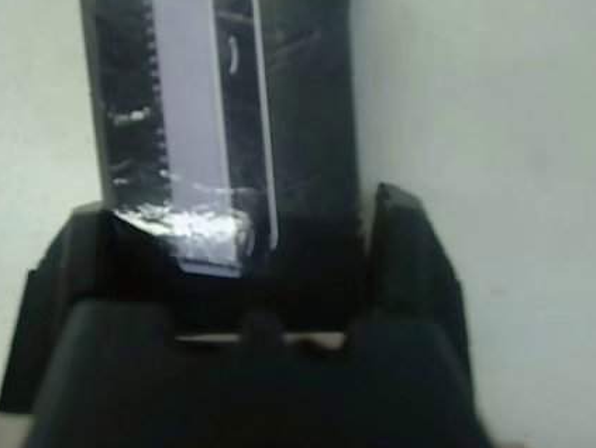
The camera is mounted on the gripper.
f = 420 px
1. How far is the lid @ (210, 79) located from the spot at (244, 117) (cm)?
Around 1.1 cm.
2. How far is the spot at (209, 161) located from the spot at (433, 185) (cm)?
Around 6.5 cm.
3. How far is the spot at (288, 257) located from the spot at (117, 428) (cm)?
Around 5.4 cm.
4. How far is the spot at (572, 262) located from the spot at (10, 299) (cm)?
Around 15.5 cm.
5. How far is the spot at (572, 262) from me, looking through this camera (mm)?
Maybe 119 mm.
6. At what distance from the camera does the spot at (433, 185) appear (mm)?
Looks like 123 mm.
